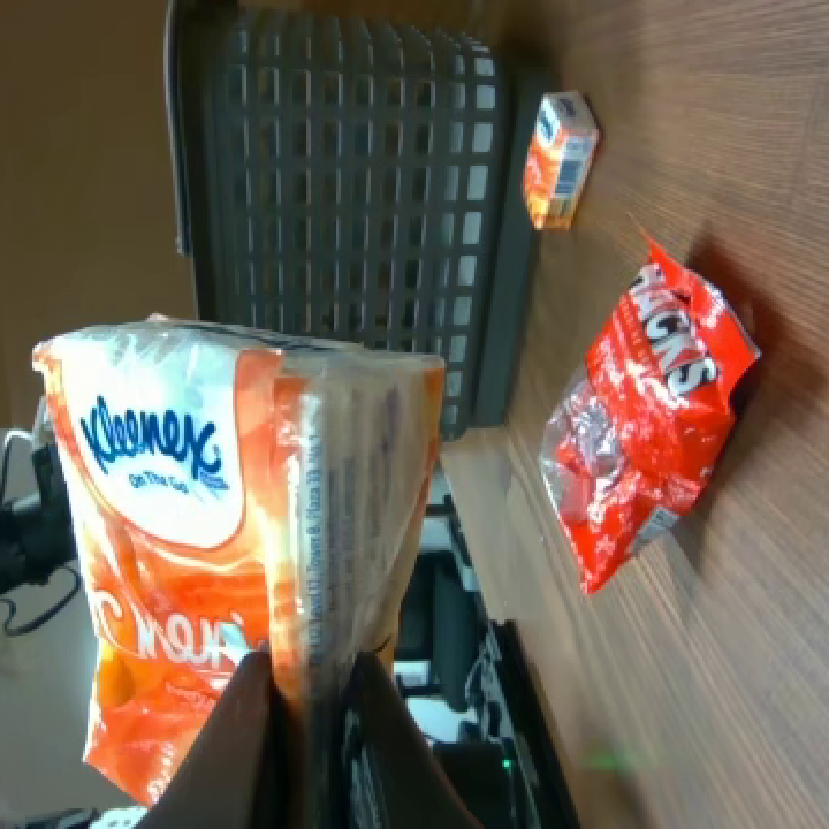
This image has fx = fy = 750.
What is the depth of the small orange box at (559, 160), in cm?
45.9
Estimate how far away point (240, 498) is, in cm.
9.4
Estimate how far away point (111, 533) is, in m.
0.114
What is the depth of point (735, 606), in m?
0.312
